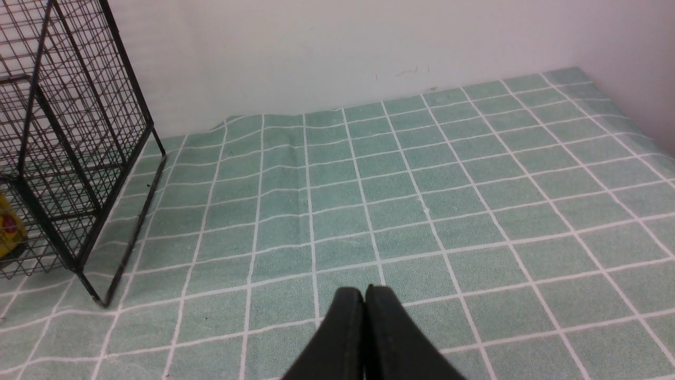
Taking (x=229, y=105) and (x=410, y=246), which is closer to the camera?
(x=410, y=246)

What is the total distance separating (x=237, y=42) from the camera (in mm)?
532

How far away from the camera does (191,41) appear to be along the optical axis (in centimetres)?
52.4

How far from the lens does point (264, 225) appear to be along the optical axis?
1.366 ft

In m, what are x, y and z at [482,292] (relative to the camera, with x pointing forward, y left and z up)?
(0.328, -0.093, -0.064)

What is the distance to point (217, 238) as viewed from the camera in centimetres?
40.9

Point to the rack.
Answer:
(68, 132)

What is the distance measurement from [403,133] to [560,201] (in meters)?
0.187

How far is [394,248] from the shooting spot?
0.373 meters

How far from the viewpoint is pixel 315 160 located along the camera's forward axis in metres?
0.496

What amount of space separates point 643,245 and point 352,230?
21.6 centimetres

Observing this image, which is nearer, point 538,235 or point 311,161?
point 538,235

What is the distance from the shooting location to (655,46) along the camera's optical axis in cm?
60.5

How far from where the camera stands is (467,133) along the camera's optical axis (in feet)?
1.683

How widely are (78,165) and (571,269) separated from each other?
370 millimetres

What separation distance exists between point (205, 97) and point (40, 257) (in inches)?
9.78

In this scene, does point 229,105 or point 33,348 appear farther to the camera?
point 229,105

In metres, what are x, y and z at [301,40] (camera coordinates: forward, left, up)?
(0.542, 0.052, 0.179)
